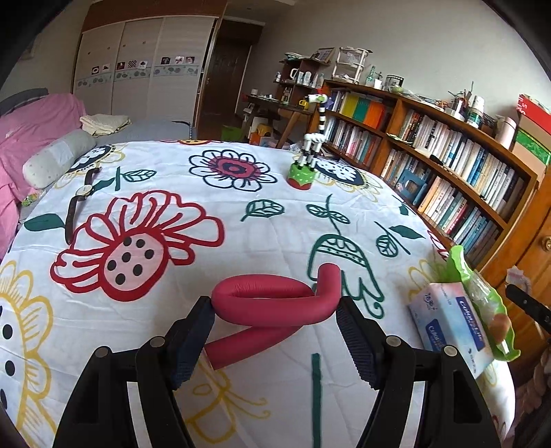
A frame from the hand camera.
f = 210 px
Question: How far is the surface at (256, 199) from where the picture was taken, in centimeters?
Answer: 28.7

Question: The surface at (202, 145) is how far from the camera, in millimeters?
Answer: 391

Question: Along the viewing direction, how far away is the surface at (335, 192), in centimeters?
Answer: 37.7

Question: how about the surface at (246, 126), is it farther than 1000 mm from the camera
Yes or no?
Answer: Yes

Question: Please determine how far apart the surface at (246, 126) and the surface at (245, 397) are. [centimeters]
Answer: 302.7

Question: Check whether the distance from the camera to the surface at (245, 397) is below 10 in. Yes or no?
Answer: Yes

